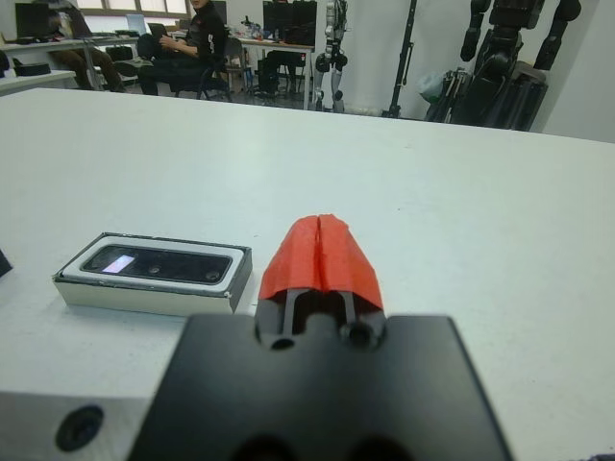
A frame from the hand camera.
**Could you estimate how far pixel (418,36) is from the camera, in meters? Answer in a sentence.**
Along the camera's viewing axis, pixel (418,36) is 2.626 m out.

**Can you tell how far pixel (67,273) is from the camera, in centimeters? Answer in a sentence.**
Pixel (67,273) appears at a camera distance of 16.0 cm.

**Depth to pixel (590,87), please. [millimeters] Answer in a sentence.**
In camera coordinates, pixel (590,87) has a depth of 1799 mm.

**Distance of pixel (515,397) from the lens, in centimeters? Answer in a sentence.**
The z-distance from the camera to pixel (515,397) is 14.5 cm.

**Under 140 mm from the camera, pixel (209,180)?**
no

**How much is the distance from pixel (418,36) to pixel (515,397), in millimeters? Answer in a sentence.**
The distance separating pixel (418,36) and pixel (515,397) is roughly 3319 mm.

